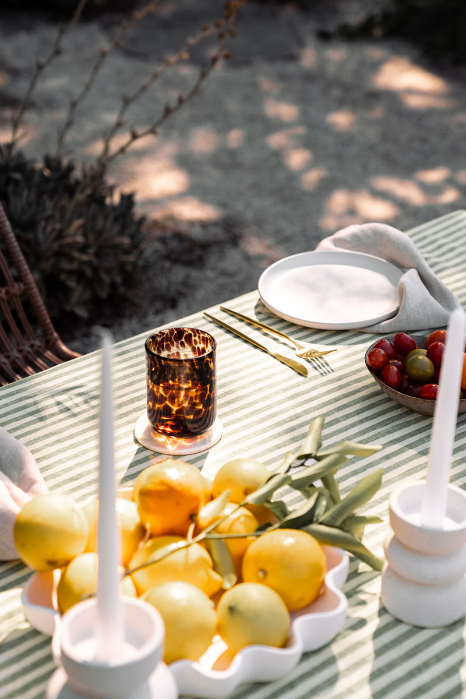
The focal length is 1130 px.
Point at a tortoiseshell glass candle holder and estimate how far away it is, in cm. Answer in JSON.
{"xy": [181, 389], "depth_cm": 116.8}
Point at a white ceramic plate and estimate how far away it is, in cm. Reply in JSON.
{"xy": [332, 289], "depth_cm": 148.6}
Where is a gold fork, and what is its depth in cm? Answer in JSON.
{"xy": [298, 345], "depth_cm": 136.7}
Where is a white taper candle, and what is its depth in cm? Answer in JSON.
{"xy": [107, 527], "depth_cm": 81.3}
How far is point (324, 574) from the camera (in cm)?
96.2
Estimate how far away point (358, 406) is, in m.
1.261
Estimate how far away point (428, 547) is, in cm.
94.7
